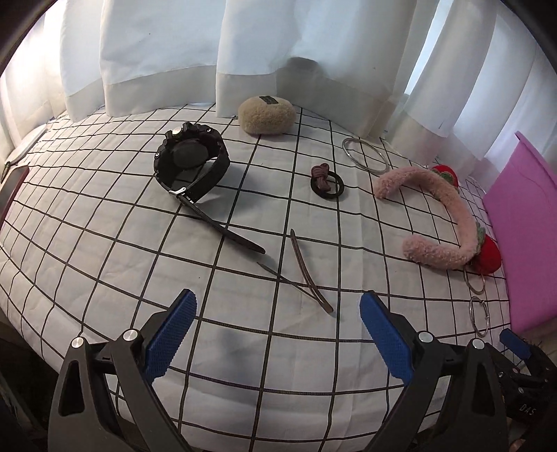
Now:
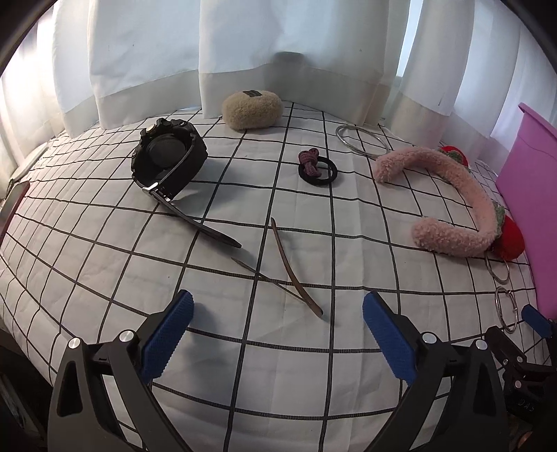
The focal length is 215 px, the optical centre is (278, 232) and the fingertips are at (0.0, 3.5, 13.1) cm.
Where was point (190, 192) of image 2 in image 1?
[213, 196]
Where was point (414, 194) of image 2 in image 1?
[407, 210]
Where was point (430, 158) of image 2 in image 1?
[424, 177]
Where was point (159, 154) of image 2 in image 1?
[182, 157]
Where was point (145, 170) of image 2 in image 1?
[168, 171]
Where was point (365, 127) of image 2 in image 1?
[367, 140]
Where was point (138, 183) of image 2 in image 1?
[162, 184]
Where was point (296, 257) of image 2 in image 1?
[310, 263]
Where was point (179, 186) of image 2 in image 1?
[204, 191]
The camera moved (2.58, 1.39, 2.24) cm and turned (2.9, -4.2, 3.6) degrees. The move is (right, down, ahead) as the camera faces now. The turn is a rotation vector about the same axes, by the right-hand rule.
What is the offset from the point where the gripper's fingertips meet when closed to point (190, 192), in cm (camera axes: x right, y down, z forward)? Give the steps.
Same point in image 1: (213, 196)
Lens distortion: too large to triangulate
Depth ≈ 16.2 cm
Right of the camera ≈ -7.1 cm
Down from the camera ≈ -3.3 cm
From the fingertips = (right, down, depth) - fingertips = (-7.1, -3.3, 16.2) - (0.0, 3.5, 13.1) = (-7.1, -6.8, 3.1) cm
Between the fingers? no
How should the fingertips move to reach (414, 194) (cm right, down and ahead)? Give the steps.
Same point in image 1: (407, 210)
Lens distortion: too large to triangulate
Depth ≈ 18.4 cm
Right of the camera ≈ 13.8 cm
Down from the camera ≈ -3.9 cm
From the fingertips = (right, down, depth) - fingertips = (13.8, -3.9, 18.4) - (0.0, 3.5, 13.1) = (13.8, -7.4, 5.3) cm
Between the fingers? no
